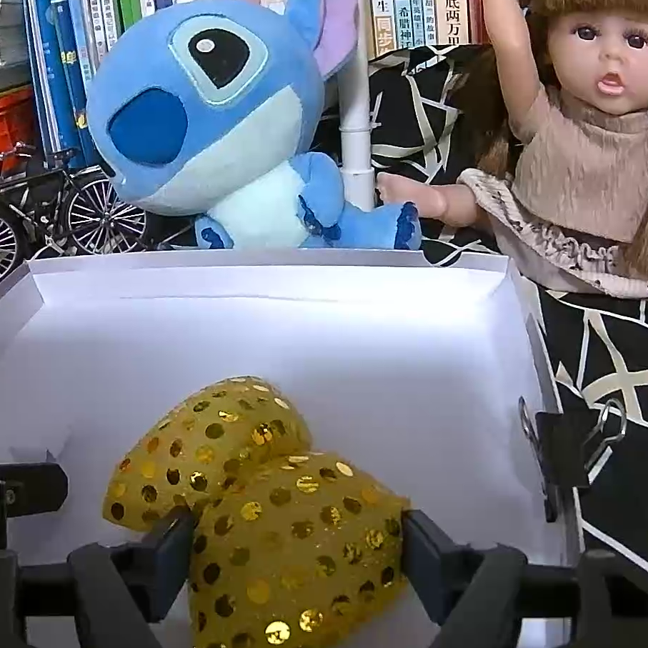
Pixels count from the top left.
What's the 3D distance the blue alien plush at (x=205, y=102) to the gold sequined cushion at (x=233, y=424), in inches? Best guess: 6.5 inches.
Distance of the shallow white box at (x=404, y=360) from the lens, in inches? About 9.8 inches from the camera.
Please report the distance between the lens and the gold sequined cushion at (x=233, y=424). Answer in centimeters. It's roughly 17.8 centimeters from the lens.
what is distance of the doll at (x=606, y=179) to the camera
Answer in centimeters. I'd estimate 24.9 centimeters.
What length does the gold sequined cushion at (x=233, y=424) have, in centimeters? 7.9 centimeters, roughly.
